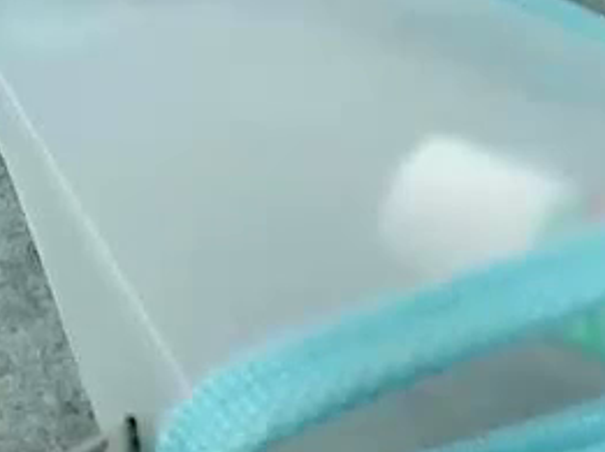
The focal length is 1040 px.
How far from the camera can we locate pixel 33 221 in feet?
0.812

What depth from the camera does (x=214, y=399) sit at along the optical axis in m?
0.103

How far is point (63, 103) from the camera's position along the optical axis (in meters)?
0.222

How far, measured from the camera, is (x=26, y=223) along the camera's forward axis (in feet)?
0.819

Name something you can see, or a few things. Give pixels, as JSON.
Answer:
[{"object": "glue stick", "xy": [464, 207]}, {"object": "pouch", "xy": [337, 175]}]
